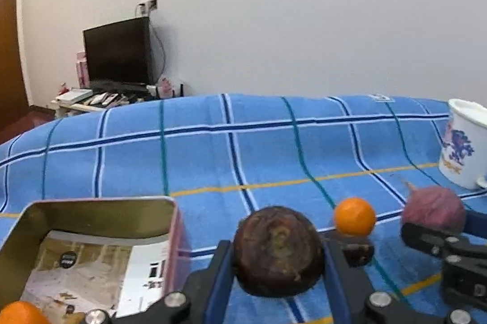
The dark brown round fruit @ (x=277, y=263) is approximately 37 mm in width.
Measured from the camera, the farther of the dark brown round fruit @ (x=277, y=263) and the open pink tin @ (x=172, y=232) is the open pink tin.
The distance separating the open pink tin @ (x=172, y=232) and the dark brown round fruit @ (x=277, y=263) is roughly 85 mm.
